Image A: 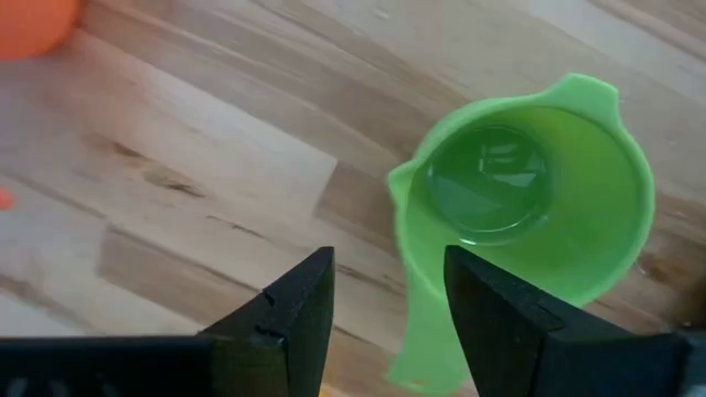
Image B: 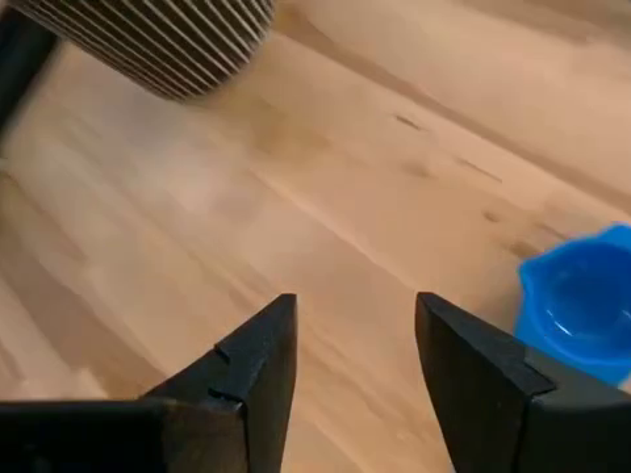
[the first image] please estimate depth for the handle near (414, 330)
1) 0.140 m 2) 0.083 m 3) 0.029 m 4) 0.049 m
1

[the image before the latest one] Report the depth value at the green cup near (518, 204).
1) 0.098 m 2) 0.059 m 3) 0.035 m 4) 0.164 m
4

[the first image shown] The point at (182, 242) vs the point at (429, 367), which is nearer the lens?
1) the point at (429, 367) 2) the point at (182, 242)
1

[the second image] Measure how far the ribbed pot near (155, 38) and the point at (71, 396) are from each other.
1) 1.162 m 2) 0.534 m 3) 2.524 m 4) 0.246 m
4

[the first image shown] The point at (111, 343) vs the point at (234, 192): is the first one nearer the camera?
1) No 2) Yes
2

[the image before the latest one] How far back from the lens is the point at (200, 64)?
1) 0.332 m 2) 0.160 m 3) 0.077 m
2

